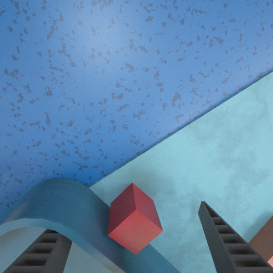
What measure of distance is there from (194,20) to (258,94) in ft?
0.28

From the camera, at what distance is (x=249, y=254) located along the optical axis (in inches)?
3.80

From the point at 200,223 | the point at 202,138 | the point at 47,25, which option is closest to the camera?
the point at 47,25

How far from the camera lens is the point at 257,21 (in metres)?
0.13

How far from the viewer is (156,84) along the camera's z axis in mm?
131

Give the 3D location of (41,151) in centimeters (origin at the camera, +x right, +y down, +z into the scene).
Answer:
(-8.4, 1.3, 13.5)

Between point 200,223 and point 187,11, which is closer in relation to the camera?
point 187,11

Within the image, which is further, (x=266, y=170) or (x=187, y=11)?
(x=266, y=170)

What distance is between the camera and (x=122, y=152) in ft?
0.47

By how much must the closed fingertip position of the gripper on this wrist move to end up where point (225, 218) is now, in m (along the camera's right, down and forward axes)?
(0.097, 0.029, 0.036)

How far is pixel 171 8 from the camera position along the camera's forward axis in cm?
11.9

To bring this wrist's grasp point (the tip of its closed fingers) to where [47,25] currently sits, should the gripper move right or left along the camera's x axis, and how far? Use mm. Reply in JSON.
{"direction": "left", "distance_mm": 68}

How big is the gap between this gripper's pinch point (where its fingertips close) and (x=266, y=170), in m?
0.14

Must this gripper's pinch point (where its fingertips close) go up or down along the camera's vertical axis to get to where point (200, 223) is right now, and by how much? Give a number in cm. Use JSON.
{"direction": "down", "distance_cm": 3.4}

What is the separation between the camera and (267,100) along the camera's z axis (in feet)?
0.47

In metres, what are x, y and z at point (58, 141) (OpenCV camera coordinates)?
(-0.069, 0.004, 0.135)

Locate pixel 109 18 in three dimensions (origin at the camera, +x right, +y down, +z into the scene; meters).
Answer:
(-0.020, -0.089, 0.116)

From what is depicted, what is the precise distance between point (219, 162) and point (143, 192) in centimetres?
8.1

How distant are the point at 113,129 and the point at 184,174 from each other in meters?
0.08

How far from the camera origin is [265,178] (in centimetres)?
16.3

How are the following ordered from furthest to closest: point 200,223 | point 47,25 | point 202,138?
point 200,223
point 202,138
point 47,25

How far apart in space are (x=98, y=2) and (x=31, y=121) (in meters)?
0.11

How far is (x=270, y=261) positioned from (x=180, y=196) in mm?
119

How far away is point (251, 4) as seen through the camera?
124 millimetres

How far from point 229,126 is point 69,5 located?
0.539ft

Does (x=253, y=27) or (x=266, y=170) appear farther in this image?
(x=266, y=170)

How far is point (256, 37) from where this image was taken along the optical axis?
0.428 feet
